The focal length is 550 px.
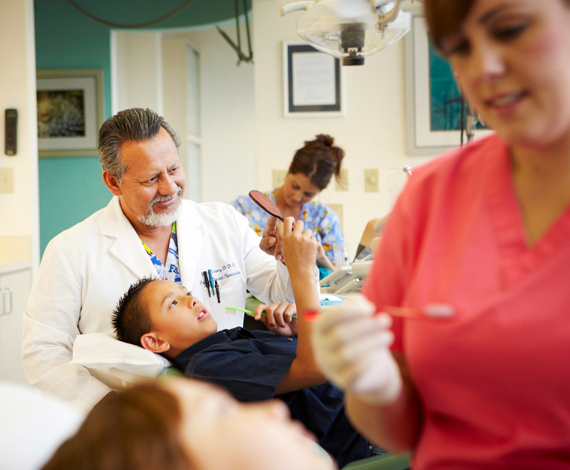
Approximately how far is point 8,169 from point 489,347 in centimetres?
282

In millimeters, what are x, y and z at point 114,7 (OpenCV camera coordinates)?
(-1227, -1637, 3967)

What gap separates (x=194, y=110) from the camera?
17.0 ft

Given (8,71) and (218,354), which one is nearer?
(218,354)

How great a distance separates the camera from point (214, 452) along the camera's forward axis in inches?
24.1

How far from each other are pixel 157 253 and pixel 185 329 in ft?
1.44

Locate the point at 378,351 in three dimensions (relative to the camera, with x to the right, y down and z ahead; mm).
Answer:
(100, 124, 586)

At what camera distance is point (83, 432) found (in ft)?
1.98

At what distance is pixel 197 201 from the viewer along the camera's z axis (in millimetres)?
5383

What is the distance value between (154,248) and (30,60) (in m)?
1.65

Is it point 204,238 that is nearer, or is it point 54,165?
point 204,238

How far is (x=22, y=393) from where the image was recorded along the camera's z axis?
0.84m

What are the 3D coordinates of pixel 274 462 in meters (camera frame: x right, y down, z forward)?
(-0.01, 0.25, 0.61)

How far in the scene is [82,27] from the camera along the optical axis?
389 centimetres

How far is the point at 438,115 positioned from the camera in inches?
131

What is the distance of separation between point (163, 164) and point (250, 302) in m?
0.58

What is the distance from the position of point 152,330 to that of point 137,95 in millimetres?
3370

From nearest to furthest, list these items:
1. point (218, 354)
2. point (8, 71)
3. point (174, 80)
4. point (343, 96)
point (218, 354) < point (8, 71) < point (343, 96) < point (174, 80)

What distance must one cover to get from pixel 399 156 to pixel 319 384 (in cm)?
230

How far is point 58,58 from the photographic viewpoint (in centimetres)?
392

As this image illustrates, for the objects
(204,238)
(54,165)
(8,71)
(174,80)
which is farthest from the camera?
(174,80)

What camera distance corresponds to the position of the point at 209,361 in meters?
1.30

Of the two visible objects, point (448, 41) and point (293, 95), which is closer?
point (448, 41)
